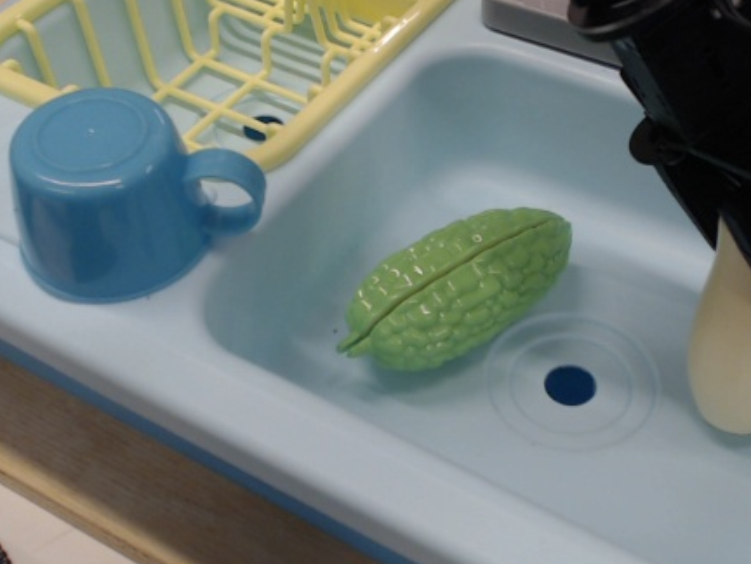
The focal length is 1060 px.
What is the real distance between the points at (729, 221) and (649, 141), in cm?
4.8
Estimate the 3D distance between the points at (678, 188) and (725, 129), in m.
0.047
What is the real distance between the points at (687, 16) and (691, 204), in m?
0.081
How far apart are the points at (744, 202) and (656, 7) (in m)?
0.059
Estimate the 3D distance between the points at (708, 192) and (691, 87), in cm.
6.4
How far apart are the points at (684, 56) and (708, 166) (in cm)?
5.3
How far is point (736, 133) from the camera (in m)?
0.278
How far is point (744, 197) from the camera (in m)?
0.280
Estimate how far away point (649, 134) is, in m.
0.326
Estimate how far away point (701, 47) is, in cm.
26.9
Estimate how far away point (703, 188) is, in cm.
32.9
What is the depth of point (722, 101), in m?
0.278
